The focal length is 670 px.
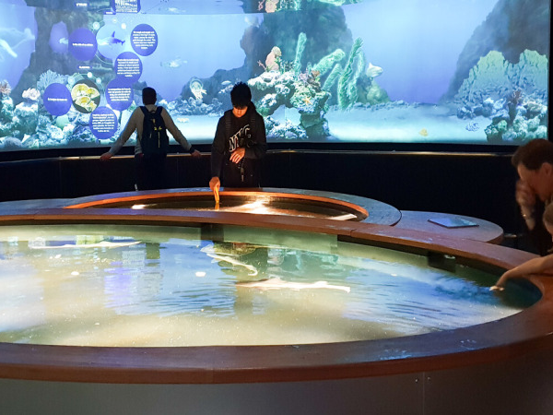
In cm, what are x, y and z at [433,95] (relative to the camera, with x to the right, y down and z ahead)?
(217, -155, 954)

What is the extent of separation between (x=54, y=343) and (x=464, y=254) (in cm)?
180

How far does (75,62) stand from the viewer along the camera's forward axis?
34.3ft

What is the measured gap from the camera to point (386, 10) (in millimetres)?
9922

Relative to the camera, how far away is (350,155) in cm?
873

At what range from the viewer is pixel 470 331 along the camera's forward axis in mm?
1951

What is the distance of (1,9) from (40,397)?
31.0 ft

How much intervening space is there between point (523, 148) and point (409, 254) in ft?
3.12

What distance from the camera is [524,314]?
2140 mm

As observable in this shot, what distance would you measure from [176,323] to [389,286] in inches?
39.6

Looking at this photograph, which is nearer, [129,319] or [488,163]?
[129,319]

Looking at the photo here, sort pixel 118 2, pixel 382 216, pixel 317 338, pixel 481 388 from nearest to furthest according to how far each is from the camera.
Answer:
1. pixel 481 388
2. pixel 317 338
3. pixel 382 216
4. pixel 118 2

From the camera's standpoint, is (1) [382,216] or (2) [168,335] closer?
(2) [168,335]

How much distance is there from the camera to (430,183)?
800 cm

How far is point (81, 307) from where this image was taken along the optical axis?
2.86m

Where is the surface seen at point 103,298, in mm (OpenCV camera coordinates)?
(-777, 409, 2985)

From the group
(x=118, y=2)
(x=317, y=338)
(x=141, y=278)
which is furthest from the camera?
(x=118, y=2)

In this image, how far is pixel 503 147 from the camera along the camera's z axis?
8114 mm

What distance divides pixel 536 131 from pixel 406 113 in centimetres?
230

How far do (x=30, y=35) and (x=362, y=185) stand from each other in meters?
5.65

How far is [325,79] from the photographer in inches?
419

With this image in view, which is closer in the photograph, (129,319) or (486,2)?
(129,319)

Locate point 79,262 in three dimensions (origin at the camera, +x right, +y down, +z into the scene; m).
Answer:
(-1.07, 0.30, 3.61)
